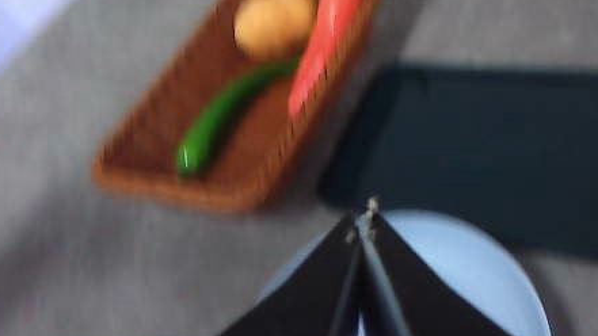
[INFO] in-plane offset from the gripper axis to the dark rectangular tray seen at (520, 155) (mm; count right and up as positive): 116, -121
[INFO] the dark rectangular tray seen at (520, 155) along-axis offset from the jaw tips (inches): 12
